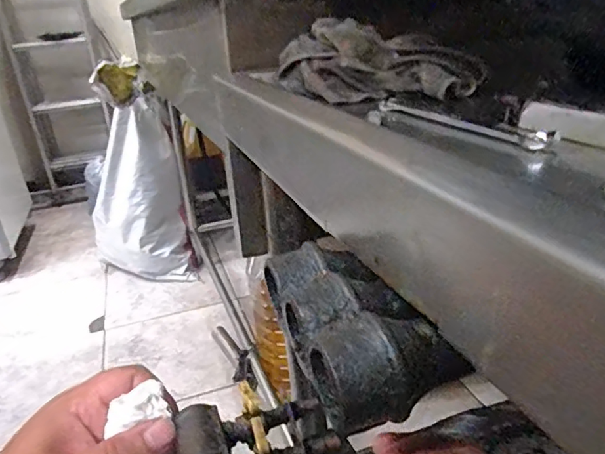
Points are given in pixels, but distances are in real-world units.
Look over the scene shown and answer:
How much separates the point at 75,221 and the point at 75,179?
37.2 centimetres

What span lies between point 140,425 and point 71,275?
1.816m

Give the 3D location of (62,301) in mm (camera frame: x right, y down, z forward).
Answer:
(-841, 261, 1801)

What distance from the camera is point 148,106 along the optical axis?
5.182 ft

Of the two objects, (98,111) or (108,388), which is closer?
(108,388)

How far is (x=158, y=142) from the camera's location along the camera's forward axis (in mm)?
1668

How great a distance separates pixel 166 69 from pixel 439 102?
133.2 centimetres

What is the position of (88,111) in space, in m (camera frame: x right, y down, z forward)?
(-1.130, -0.608, 2.709)

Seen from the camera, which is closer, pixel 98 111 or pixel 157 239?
pixel 157 239

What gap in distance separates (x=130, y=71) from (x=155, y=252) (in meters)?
0.606

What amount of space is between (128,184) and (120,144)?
133 mm

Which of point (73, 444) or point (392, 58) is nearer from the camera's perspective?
point (73, 444)

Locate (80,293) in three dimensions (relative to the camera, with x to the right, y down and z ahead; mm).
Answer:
(-779, 234, 1801)

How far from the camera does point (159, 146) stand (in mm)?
1676

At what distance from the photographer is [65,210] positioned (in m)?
2.585

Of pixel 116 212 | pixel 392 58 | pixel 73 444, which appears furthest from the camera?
pixel 116 212

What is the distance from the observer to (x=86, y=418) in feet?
0.884

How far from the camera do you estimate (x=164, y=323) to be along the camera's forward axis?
1.556m

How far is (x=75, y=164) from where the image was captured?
2694 mm

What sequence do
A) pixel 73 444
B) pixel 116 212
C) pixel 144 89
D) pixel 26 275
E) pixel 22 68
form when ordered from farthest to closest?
pixel 22 68 → pixel 26 275 → pixel 116 212 → pixel 144 89 → pixel 73 444

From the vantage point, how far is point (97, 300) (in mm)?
1756

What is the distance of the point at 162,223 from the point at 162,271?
0.172 meters

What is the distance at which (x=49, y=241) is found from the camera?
2.362 m
